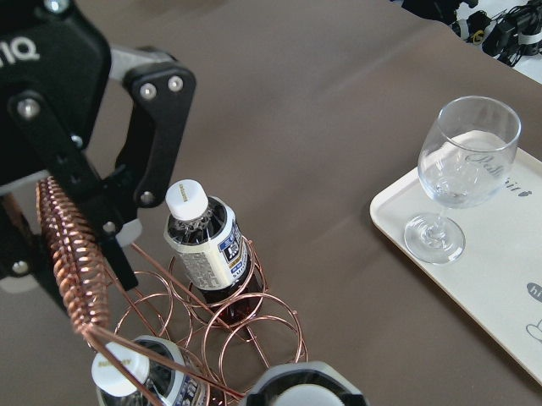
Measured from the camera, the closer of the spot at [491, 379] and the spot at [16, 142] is the spot at [16, 142].
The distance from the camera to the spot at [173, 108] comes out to 14.2 cm.
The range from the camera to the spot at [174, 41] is 80.8 cm.
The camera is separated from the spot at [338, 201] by 52.7 cm.
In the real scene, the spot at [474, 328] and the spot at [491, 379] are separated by 5.0 cm, point to point.
